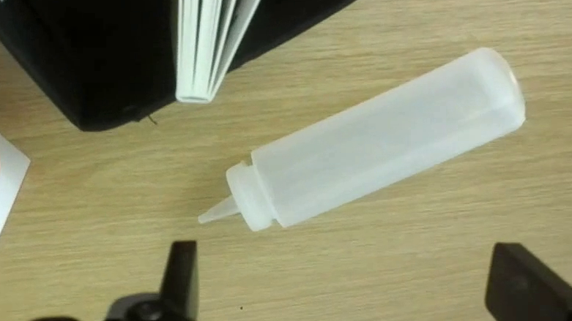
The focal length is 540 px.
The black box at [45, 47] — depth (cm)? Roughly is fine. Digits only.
25
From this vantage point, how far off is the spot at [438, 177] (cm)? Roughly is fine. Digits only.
39
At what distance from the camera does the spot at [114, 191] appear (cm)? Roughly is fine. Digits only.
34
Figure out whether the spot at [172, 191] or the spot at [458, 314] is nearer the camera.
spot at [172, 191]
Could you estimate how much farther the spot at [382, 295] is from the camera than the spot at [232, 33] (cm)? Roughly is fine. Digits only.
24
